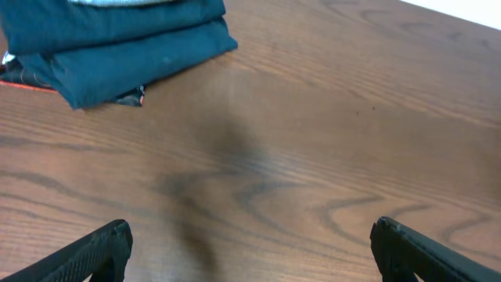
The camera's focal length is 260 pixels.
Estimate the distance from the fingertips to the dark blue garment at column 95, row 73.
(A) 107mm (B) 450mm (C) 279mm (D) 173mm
(C)

